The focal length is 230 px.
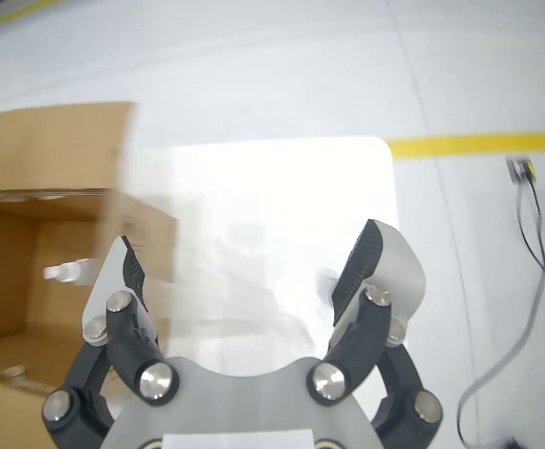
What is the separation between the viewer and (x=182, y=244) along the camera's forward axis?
39.4 centimetres

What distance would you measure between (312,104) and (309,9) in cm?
60.9

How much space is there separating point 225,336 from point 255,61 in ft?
4.127

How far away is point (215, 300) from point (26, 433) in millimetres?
260

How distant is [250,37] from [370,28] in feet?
2.076

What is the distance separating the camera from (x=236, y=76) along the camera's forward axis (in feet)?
3.636

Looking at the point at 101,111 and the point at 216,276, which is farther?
the point at 216,276

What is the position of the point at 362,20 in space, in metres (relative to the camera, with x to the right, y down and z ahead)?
(0.481, -1.068, 1.114)

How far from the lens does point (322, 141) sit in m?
0.407

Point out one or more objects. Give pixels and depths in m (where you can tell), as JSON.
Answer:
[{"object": "bottle", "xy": [67, 272]}, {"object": "box", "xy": [26, 190], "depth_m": 0.247}]

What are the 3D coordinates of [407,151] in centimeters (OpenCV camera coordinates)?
(57.7, -31.0, 99.0)

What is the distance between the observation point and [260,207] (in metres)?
0.397

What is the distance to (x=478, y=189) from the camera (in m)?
0.958

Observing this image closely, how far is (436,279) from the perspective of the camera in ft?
2.967

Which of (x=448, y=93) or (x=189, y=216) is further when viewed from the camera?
(x=448, y=93)

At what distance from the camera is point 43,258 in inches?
15.64

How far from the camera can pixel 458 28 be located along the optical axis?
1083 mm

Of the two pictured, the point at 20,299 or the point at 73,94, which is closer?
the point at 20,299
